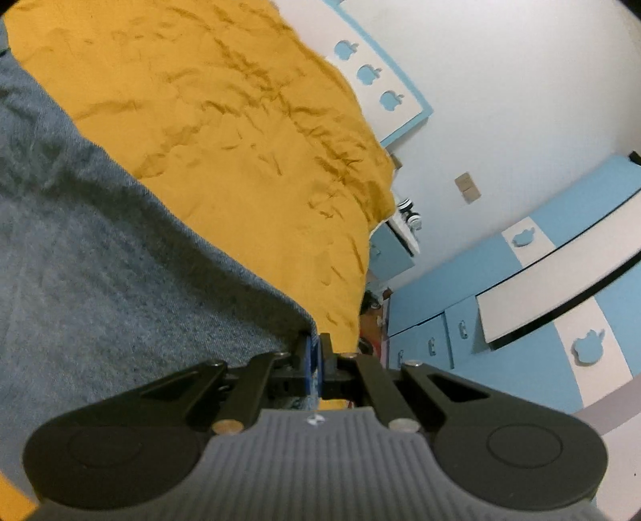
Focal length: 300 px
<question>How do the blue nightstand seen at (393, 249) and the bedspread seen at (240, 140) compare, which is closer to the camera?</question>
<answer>The bedspread.</answer>
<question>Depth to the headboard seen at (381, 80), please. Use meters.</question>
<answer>~1.167 m.</answer>
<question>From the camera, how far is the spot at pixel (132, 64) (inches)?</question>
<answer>~14.4 in.</answer>
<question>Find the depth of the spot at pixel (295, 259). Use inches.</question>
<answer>~17.8 in.</answer>
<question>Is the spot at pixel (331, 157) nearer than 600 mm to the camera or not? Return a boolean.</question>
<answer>False</answer>
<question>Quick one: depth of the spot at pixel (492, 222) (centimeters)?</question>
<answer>~143.7 cm.</answer>
